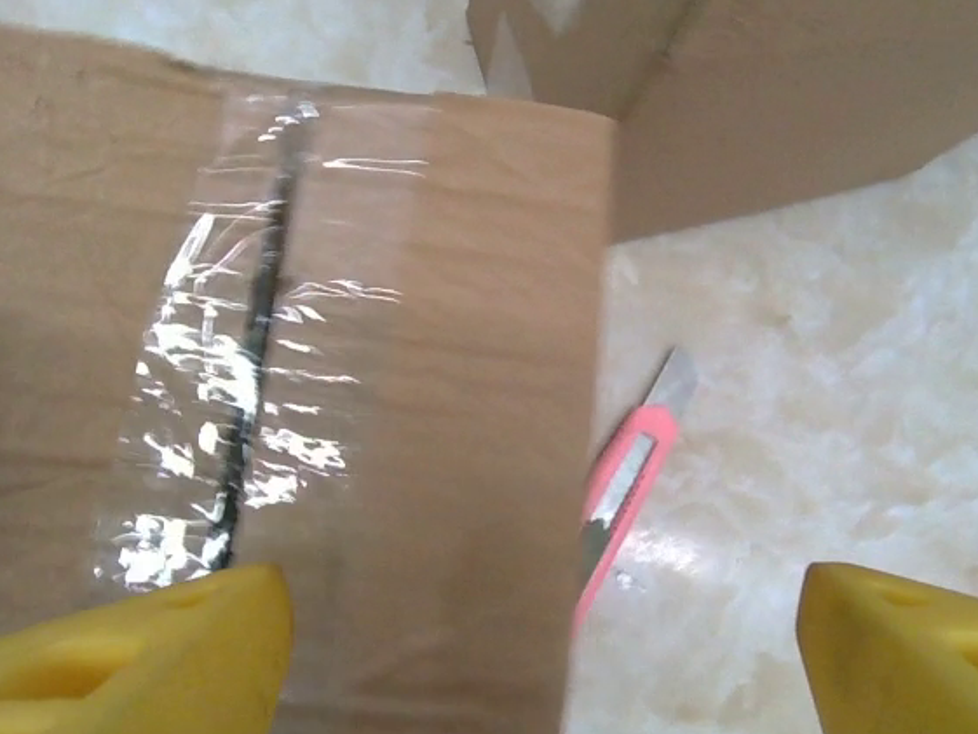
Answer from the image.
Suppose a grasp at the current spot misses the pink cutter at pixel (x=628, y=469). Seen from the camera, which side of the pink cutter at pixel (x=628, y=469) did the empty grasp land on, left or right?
left

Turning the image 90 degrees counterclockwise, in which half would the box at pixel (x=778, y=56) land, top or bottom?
top

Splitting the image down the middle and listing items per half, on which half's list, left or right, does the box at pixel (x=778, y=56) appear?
right

